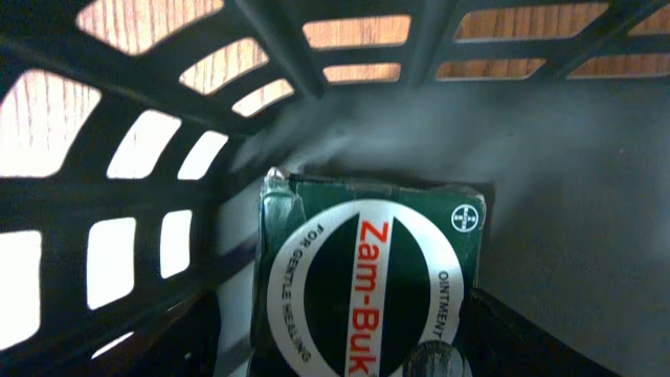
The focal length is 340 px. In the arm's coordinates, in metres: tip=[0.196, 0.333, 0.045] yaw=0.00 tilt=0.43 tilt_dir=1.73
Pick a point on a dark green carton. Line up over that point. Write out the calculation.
Dark green carton: at (369, 256)
Spot straight below the gripper: (334, 309)
Error right in the picture: about 0.009 m
Error up in the picture: about 0.015 m
Picture right, in the arm's axes = (cos(yaw), sin(yaw)) = (cos(0.00), sin(0.00)) = (1.000, 0.000)
Picture up, in the arm's axes = (-sin(yaw), cos(yaw)) = (0.000, 1.000)
Move = error right * picture right + error up * picture up = 0.009 * (1.000, 0.000) + 0.015 * (0.000, 1.000) = (0.009, 0.015) m
New position = tip + move = (0.196, 0.333) + (0.009, 0.015) = (0.205, 0.348) m
Length of the move = sqrt(0.009^2 + 0.015^2) = 0.017 m
Lined up before the move (within 0.02 m)? 0.017 < 0.02, so yes
